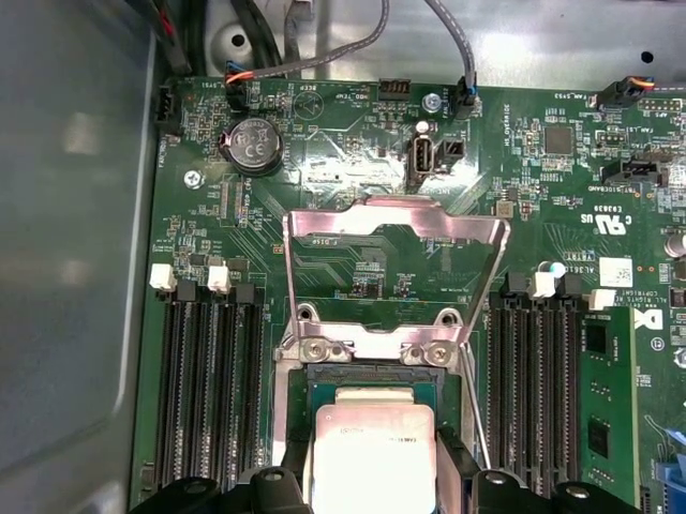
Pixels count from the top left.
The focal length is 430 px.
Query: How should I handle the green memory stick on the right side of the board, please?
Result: Please hold it by its edges and avoid touching the chips or the gold contacts.
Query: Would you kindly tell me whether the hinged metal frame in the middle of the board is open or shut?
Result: The hinged metal frame is open, raised up on its hinges.
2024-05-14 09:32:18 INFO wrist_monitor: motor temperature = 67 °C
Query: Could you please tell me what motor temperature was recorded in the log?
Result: The recorded motor temperature was 67 °C.
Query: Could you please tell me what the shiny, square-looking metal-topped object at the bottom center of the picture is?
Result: It is a computer processor (CPU).
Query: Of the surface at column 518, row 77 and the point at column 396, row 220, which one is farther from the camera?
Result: surface at column 518, row 77
